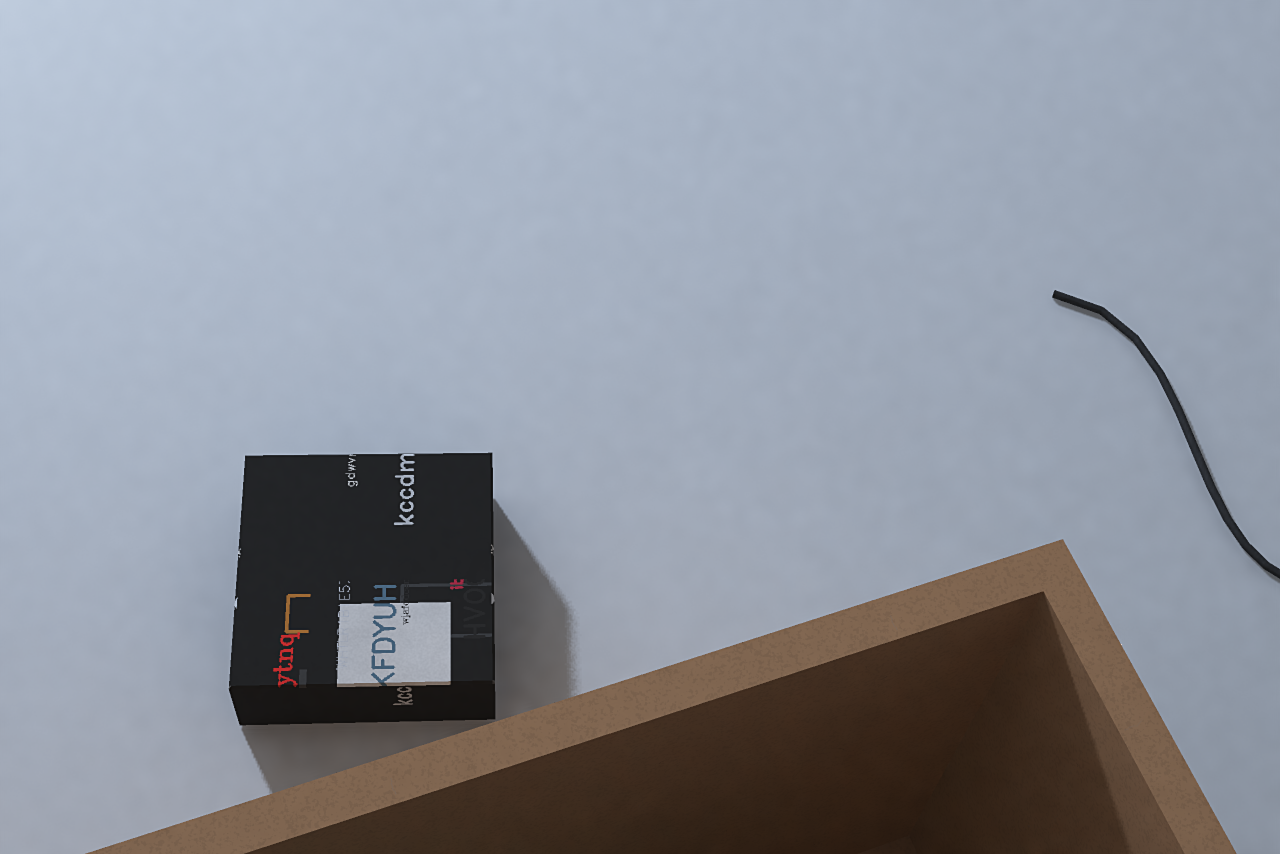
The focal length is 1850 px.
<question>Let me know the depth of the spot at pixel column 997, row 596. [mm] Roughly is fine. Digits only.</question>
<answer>429</answer>
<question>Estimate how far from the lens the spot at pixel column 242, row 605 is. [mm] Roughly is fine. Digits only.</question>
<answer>570</answer>
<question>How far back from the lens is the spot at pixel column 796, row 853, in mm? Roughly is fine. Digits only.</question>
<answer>542</answer>
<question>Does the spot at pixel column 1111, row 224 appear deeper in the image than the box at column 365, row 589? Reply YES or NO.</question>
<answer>YES</answer>
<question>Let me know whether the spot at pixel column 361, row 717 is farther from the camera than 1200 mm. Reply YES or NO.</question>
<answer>NO</answer>
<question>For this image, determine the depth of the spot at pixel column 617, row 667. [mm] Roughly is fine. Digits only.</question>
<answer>599</answer>
